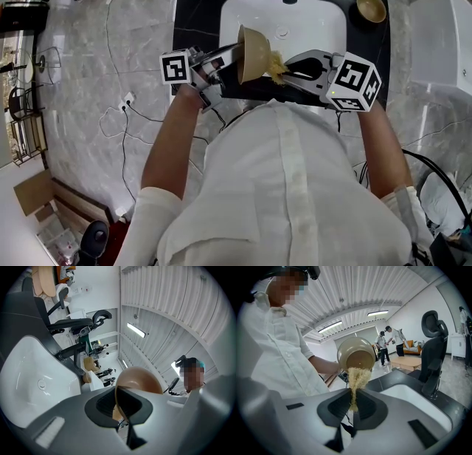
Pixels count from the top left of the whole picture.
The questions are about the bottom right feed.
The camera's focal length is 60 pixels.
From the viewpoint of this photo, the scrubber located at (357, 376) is twelve centimetres away.
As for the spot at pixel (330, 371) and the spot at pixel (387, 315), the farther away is the spot at pixel (387, 315).
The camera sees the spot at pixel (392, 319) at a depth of two hundred ninety-two centimetres.
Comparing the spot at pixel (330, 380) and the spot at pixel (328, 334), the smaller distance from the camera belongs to the spot at pixel (330, 380).
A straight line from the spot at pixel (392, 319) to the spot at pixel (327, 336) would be four hundred ninety-four centimetres long.
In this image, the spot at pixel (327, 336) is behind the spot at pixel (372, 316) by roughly ninety-eight centimetres.
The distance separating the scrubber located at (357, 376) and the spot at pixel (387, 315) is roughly four hundred ninety-five centimetres.
